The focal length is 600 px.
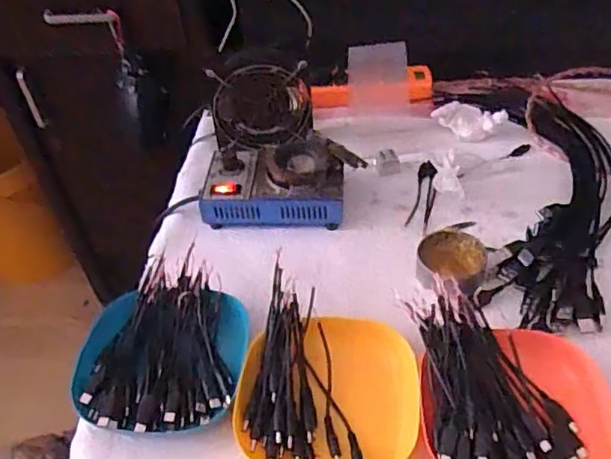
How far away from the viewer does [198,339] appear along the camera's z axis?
515mm

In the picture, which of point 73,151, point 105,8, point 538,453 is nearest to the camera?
point 538,453

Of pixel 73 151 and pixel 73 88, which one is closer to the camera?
pixel 73 88

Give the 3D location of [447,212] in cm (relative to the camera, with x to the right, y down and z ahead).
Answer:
(15.3, -1.8, 64.6)

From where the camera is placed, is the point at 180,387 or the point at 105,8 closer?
the point at 180,387

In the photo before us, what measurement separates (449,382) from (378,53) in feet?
1.385

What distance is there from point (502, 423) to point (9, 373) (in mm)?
1306

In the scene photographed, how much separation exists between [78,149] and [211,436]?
2.196 feet

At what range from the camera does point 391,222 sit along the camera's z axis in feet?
2.087

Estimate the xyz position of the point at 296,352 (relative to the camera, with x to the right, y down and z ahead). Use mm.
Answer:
(-7, 102, 496)

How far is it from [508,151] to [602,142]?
0.339ft

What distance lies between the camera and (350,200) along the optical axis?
2.194 ft

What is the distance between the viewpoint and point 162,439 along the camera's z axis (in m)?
0.465

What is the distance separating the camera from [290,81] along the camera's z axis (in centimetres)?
72.1

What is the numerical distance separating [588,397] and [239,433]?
266 millimetres

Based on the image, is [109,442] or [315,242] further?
[315,242]

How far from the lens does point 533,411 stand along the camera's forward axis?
0.456 meters

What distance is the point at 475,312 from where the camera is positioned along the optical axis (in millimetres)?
496

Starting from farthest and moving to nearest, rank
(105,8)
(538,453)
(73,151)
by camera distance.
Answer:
(73,151) > (105,8) > (538,453)

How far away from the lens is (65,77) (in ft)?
2.816

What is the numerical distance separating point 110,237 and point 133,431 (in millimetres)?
671

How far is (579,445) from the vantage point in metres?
0.443

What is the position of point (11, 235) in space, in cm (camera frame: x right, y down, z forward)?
(-66.3, 1.4, 135.6)
